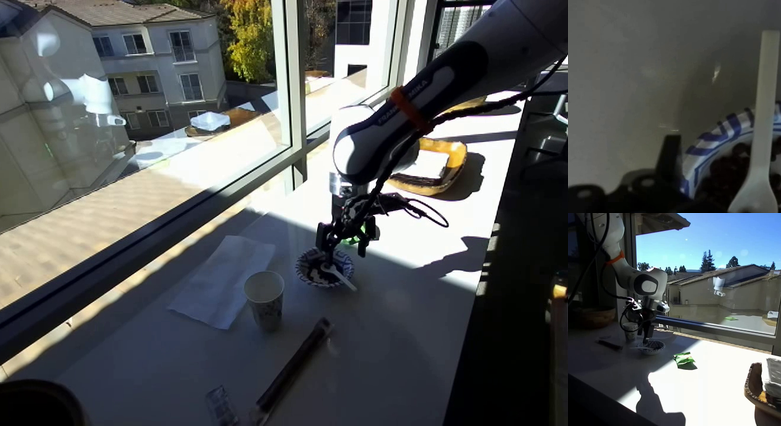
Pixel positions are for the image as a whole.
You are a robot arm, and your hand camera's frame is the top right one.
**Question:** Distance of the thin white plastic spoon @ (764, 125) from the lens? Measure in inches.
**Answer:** 7.7 in

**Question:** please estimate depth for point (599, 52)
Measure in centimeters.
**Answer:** 23.1 cm

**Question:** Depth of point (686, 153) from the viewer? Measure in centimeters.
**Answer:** 21.0 cm

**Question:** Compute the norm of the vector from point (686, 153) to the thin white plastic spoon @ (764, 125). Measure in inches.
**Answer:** 1.9 in

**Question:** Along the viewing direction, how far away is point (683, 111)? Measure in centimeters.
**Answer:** 23.8 cm

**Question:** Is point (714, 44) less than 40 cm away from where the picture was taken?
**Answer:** yes

